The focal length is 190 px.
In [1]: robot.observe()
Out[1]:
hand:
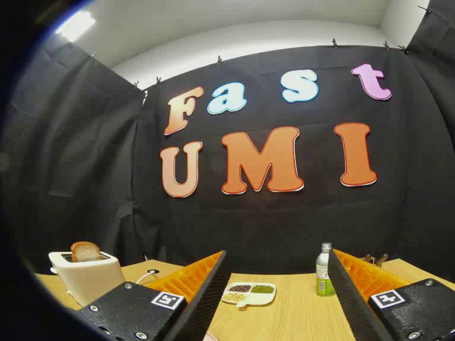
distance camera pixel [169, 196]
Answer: 108 centimetres
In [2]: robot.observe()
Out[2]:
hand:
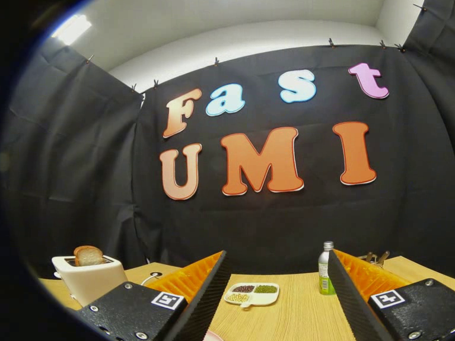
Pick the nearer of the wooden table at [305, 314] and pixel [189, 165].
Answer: the wooden table at [305, 314]
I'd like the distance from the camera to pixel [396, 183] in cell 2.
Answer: 59 centimetres
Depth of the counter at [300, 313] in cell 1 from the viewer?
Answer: 32 centimetres
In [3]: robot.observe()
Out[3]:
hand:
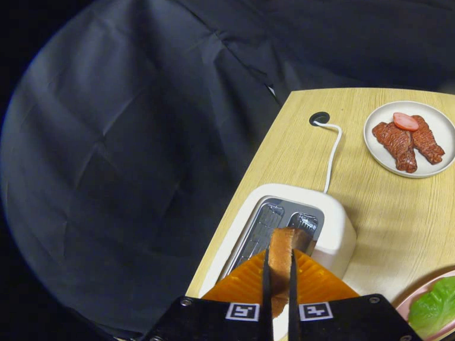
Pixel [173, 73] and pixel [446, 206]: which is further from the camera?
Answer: pixel [173, 73]
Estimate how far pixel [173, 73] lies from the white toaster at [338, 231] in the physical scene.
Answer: 82 centimetres
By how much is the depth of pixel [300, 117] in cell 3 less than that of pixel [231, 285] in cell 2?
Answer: 8 centimetres
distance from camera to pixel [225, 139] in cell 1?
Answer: 98 centimetres
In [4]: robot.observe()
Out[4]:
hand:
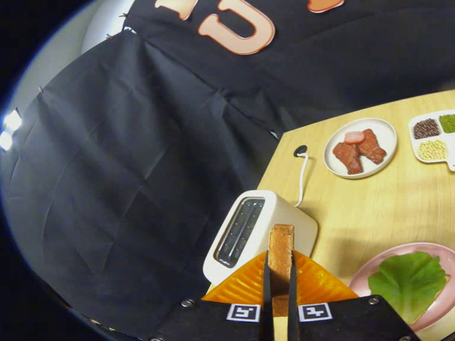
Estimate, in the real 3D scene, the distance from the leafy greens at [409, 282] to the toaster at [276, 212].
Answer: 25 centimetres
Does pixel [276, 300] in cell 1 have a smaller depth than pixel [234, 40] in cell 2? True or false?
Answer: true
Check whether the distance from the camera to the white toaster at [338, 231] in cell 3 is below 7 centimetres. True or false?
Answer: false
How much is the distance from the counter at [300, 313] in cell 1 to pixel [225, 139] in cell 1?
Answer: 88 centimetres
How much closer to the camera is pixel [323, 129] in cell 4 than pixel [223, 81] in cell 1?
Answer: 56 centimetres
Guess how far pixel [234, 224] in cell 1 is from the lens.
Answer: 86 centimetres
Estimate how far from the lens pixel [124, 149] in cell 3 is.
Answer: 62 centimetres
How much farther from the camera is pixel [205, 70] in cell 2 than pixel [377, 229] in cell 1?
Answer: 70 centimetres
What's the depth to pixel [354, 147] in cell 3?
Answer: 33 centimetres
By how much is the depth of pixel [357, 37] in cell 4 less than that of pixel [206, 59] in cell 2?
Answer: 102 centimetres
